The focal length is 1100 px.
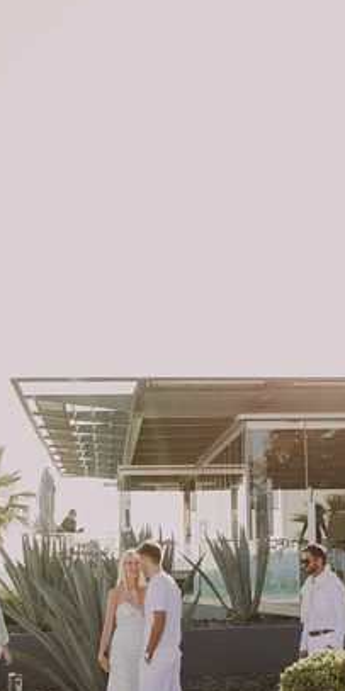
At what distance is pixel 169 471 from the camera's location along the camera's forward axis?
99.0ft

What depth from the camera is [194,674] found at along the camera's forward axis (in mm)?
13080

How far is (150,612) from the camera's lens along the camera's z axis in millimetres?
7922

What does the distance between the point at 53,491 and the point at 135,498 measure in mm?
9462

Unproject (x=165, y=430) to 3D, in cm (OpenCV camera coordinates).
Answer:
(-14, 173, 2250)

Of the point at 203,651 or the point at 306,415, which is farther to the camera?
the point at 306,415

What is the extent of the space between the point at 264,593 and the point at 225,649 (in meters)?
1.70

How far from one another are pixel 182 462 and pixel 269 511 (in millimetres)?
9784

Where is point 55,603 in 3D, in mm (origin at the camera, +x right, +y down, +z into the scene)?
(-1125, 2485, 10721)

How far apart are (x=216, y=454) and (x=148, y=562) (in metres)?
17.3

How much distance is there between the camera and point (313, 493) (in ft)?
65.2

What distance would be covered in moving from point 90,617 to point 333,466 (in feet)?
34.5

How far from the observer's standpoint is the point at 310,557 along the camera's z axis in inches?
357

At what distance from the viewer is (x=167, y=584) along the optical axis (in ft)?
26.1

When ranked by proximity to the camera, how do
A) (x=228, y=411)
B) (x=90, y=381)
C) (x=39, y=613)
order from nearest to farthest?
(x=39, y=613) < (x=90, y=381) < (x=228, y=411)

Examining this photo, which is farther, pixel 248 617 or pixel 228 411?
pixel 228 411

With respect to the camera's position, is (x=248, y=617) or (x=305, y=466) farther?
(x=305, y=466)

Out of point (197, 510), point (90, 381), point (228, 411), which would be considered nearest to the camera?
point (90, 381)

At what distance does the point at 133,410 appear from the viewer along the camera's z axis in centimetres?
1905

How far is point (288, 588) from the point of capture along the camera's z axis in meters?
15.3

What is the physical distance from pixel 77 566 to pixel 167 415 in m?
8.68

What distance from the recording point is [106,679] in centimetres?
1043

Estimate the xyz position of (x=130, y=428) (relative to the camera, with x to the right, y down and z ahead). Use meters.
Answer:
(-0.83, 1.64, 21.78)
